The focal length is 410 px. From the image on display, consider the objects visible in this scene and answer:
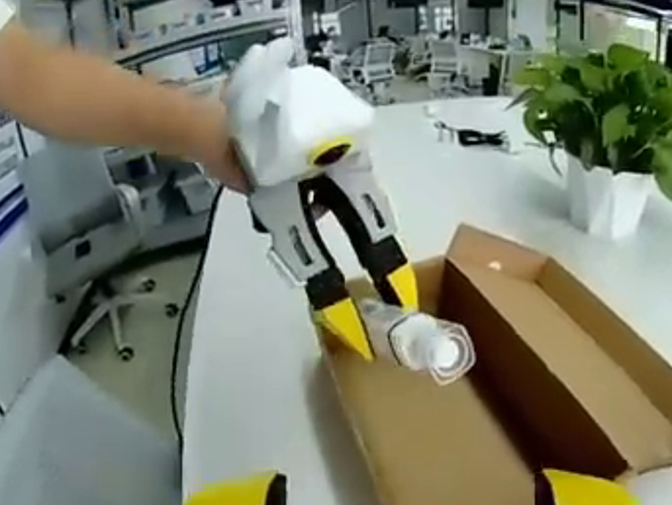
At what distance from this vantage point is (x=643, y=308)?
42.4 centimetres

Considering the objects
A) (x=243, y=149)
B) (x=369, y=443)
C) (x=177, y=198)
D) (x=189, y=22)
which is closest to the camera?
(x=243, y=149)

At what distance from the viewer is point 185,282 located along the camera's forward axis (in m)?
2.167

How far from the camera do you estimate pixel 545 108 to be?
0.573 meters

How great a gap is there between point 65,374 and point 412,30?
7150 millimetres

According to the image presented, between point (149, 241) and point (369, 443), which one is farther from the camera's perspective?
point (149, 241)

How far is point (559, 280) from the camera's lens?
45.2 cm

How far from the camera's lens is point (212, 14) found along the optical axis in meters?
2.831

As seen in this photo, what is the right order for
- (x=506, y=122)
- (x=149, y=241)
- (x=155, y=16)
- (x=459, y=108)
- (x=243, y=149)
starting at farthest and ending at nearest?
(x=155, y=16) > (x=149, y=241) > (x=459, y=108) > (x=506, y=122) > (x=243, y=149)

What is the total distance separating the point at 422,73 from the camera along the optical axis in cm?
571.8

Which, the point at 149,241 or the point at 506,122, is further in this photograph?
the point at 149,241

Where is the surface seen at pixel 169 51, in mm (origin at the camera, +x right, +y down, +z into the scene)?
(-1044, -1214, 2150)

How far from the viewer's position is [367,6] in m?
5.945

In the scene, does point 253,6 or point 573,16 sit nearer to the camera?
point 253,6

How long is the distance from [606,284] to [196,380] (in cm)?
54.9

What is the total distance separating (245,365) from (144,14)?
3992mm

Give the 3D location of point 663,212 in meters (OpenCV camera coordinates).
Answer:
(0.638, -0.100, 0.630)

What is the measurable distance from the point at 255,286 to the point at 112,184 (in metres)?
1.671

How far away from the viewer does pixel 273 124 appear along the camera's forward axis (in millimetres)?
208

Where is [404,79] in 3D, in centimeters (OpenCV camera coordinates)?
(93.8, -263.9, 581.2)

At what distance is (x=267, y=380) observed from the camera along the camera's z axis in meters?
0.440

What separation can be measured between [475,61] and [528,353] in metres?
5.910

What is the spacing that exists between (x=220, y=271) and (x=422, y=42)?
617.9cm
